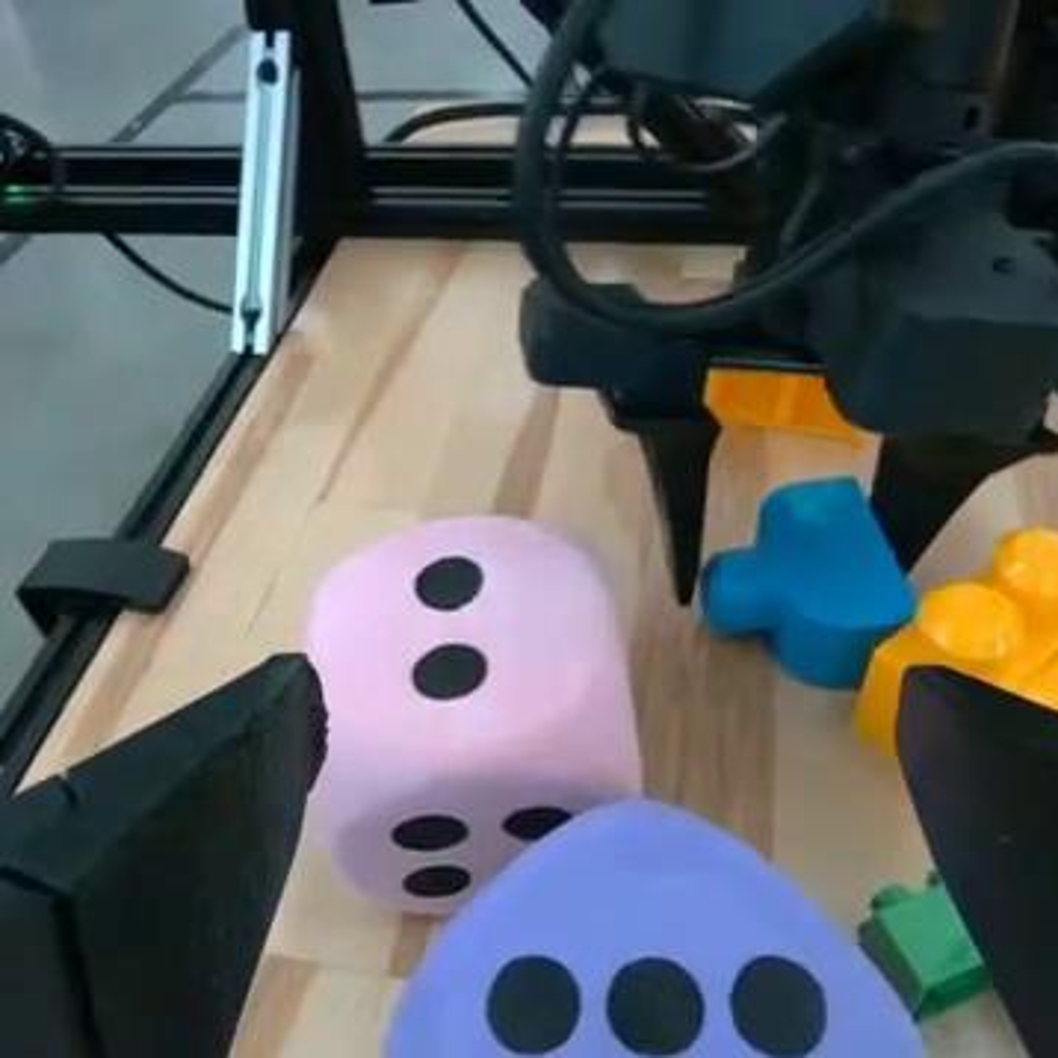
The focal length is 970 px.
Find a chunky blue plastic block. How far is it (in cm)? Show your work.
Position in the image: (811, 592)
Endpoints: (768, 645), (871, 511)
Size in the image = sqrt((871 - 768)^2 + (645 - 511)^2) = 169 px
Real size: about 5.2 cm
Depth = focal length * real size / size in the image = 970 * 5.2 / 169 = 29.8 cm
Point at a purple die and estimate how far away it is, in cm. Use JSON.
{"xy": [642, 947], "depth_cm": 17.6}
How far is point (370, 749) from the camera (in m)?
0.21
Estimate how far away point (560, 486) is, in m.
0.38
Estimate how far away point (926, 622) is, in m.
0.26
